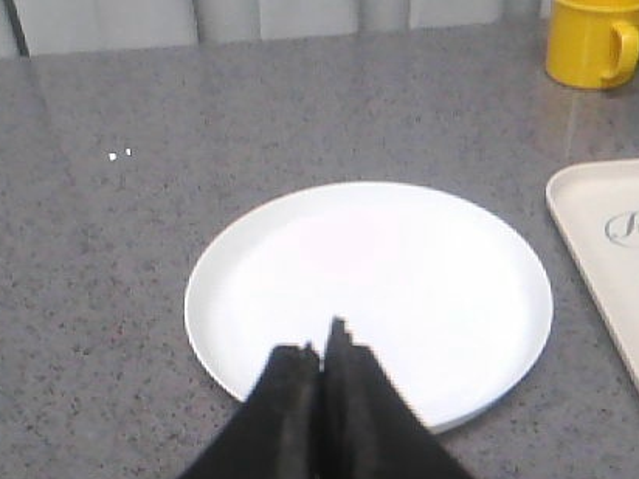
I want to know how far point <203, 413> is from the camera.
0.360m from the camera.
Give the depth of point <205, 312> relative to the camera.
The depth is 0.397m.
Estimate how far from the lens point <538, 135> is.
I'd say 0.532m.
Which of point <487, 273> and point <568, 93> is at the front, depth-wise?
It looks like point <487, 273> is nearer.
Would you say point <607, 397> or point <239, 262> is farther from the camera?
Point <239, 262> is farther.
